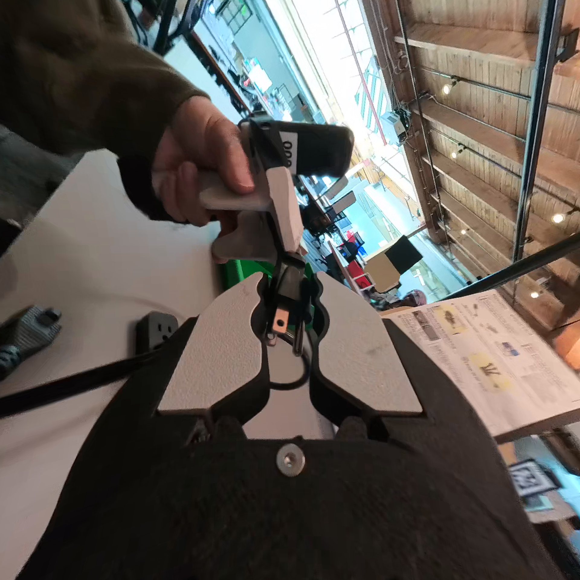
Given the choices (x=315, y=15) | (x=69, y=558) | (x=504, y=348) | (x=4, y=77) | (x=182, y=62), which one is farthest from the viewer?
(x=315, y=15)

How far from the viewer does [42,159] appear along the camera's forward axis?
1111 millimetres

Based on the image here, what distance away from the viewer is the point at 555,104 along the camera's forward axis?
8.951ft

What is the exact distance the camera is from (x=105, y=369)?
0.381ft

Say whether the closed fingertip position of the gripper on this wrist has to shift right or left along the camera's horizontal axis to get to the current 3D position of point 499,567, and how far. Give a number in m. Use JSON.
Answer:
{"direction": "right", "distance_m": 0.032}

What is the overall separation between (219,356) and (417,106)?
6495 millimetres

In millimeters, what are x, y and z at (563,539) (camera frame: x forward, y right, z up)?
(1681, 1889, -1722)

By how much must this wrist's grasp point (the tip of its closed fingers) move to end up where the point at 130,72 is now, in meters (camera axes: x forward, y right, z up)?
(0.027, -0.112, 0.145)

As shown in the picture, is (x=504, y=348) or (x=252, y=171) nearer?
(x=252, y=171)

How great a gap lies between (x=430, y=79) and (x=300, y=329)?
6.218 m

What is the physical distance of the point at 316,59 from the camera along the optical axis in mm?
4964

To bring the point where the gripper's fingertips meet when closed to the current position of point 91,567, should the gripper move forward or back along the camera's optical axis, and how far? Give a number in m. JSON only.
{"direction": "back", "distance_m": 0.107}

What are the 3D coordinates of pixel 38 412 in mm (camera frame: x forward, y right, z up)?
(182, -188, -91)

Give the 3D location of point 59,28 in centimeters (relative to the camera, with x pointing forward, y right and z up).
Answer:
(15.7, -14.9, 16.8)

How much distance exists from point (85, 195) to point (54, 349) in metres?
0.217

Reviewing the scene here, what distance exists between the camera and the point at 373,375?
0.236 feet

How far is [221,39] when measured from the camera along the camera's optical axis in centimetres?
390.5

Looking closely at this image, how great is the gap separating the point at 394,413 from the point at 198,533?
0.158 feet

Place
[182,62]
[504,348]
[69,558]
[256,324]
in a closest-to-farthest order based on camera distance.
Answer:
[69,558] < [256,324] < [504,348] < [182,62]

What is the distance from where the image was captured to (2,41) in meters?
0.153

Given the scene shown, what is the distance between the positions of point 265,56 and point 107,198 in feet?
20.864

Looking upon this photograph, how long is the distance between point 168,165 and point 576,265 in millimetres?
5312

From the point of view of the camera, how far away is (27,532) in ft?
0.495

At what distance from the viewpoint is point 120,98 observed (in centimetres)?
17.4

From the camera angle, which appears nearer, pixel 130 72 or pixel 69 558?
pixel 69 558

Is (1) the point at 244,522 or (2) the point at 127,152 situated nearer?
(1) the point at 244,522

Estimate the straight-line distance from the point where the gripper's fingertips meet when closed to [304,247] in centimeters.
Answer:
61.2
